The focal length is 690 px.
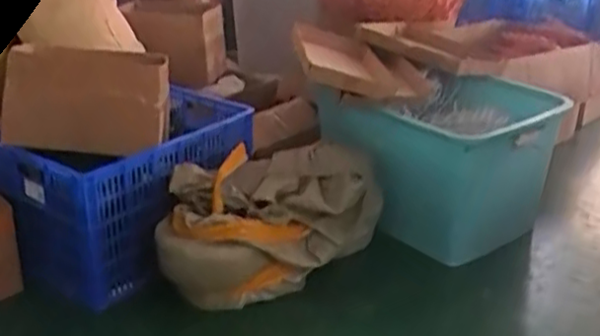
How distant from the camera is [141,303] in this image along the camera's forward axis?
1657mm

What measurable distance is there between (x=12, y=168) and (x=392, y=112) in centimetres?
99.9

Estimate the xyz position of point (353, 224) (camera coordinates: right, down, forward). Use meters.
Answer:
(0.138, 0.144, 1.757)

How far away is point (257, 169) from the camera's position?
1924mm

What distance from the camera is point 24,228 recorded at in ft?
5.682

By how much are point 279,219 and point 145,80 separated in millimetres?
482

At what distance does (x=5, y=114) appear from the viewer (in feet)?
5.462

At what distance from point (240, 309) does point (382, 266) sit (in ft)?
1.705

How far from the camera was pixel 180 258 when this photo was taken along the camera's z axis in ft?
5.499

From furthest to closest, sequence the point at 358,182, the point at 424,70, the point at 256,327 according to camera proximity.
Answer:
the point at 424,70 > the point at 358,182 > the point at 256,327

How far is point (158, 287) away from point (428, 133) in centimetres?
78.8

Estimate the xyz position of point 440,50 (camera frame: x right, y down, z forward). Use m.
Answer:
(0.387, -0.323, 1.881)

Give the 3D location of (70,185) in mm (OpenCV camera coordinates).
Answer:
(-527, 41, 1589)

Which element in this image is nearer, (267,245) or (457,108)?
(267,245)

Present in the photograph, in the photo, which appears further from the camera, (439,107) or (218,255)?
(439,107)

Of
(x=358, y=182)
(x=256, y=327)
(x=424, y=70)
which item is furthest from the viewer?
(x=424, y=70)

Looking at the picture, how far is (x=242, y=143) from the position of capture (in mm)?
1784

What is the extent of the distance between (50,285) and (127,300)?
0.213 meters

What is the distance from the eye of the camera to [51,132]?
5.490 feet

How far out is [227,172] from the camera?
68.50 inches

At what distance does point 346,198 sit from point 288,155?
256 mm

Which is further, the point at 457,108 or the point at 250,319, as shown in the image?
the point at 457,108

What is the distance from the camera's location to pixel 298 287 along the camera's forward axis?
1748 mm
